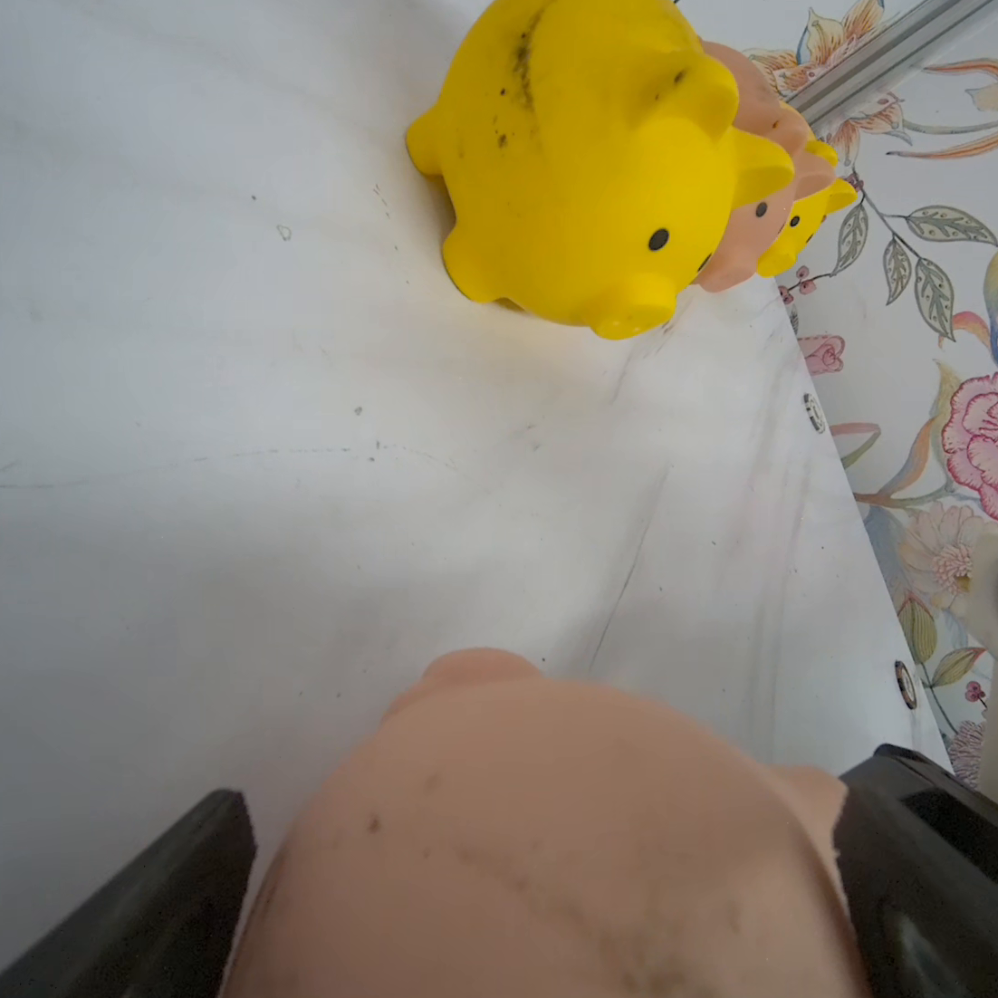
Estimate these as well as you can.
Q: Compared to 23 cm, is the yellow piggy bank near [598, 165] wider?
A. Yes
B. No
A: B.
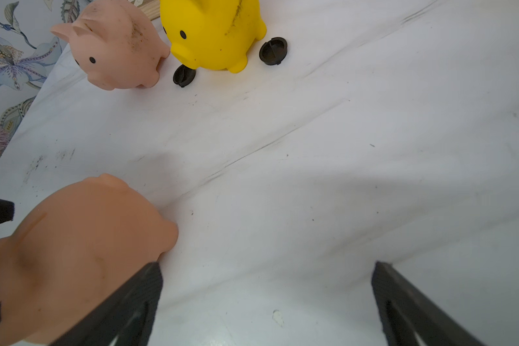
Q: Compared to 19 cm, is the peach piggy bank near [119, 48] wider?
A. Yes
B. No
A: B.
